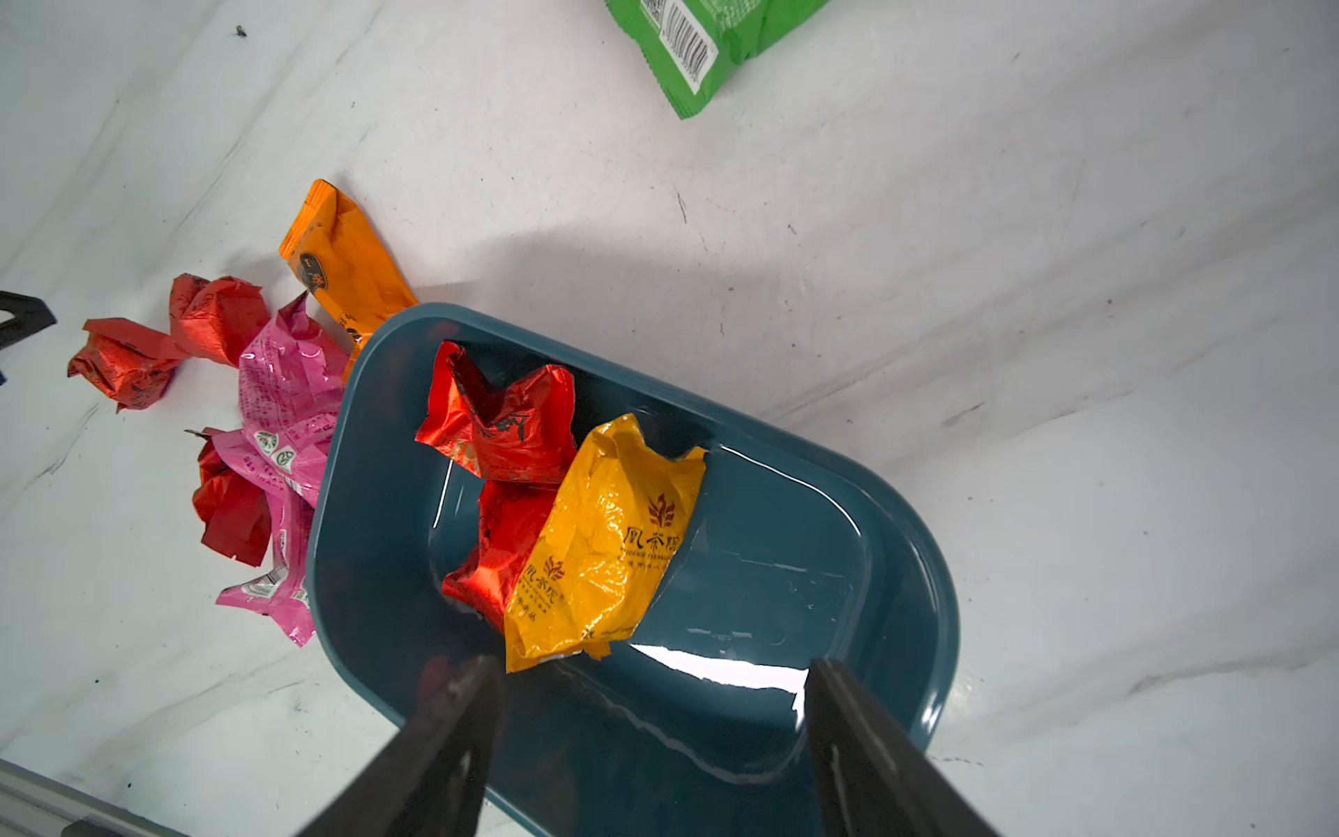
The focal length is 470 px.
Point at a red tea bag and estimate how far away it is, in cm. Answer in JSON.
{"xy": [216, 312], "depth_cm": 27.3}
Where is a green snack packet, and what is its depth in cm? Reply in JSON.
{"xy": [694, 39], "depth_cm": 18.2}
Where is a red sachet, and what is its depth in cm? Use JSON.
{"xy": [504, 434], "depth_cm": 20.0}
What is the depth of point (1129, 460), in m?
0.165
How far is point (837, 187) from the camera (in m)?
0.195
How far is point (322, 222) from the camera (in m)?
0.259
